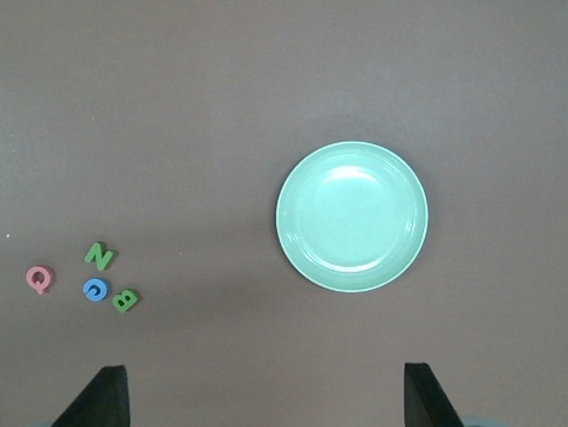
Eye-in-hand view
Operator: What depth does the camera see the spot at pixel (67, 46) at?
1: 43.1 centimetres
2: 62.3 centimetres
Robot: 2
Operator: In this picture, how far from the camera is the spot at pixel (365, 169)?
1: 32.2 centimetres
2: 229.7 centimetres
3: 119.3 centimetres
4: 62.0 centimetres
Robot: 4
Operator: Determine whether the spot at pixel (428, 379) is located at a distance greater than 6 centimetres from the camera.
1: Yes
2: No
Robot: 1
